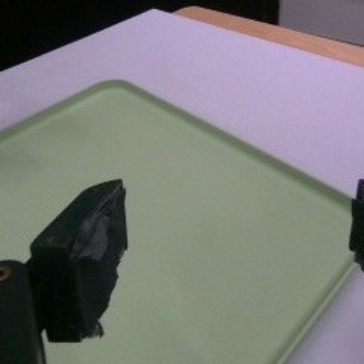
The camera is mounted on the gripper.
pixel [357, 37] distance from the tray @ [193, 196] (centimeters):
180.1
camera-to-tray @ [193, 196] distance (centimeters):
30.2
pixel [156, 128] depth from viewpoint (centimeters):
38.1
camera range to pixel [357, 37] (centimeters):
164.9
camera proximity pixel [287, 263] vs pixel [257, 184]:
pixel [287, 263]
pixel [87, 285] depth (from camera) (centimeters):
7.3
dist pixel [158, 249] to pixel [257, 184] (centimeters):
10.6
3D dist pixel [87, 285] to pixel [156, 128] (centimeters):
31.9
